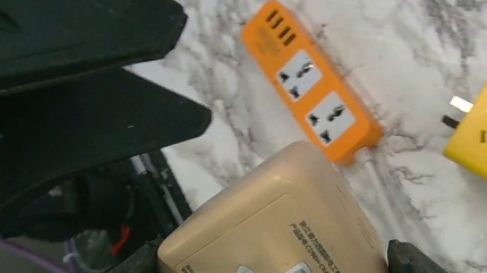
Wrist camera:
<question>i wonder if the orange power strip @ (333, 118) is wider than 0.1 m
True or false?</question>
<answer>False.</answer>
<question>the beige cube plug adapter @ (275, 269) or the orange power strip @ (333, 118) nearer to camera</question>
<answer>beige cube plug adapter</answer>
